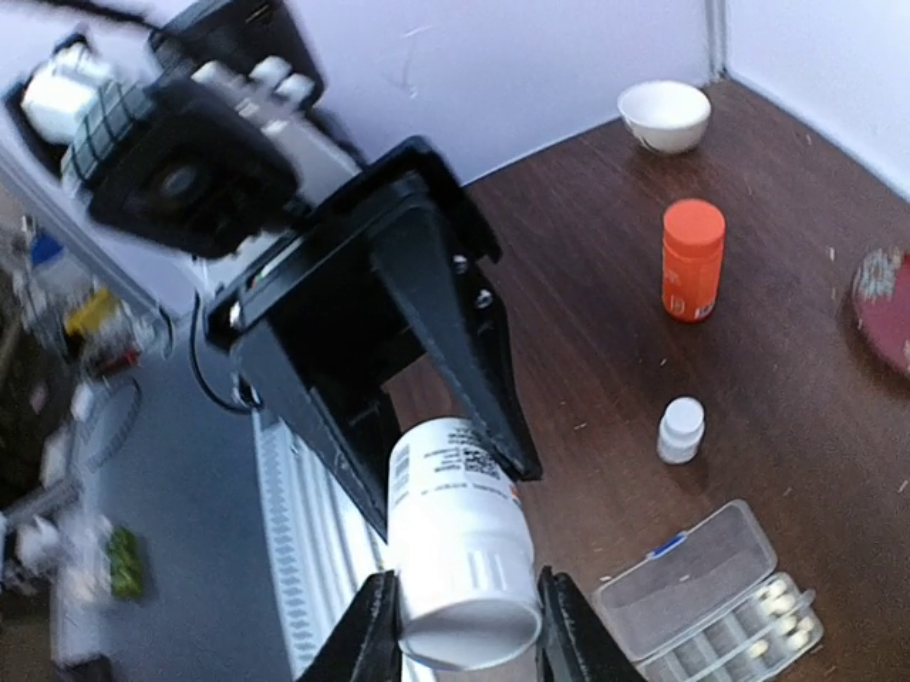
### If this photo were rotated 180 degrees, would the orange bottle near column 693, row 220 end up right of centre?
no

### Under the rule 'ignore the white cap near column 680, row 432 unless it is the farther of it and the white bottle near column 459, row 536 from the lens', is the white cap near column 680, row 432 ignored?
no

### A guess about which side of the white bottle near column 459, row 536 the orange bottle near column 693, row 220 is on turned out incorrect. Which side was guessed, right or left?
left

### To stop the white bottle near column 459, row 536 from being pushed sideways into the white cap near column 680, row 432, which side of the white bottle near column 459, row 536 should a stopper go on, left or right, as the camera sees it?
right

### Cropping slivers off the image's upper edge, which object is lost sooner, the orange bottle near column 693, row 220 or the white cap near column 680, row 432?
the orange bottle

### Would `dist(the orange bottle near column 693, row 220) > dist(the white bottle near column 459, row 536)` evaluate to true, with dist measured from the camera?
yes

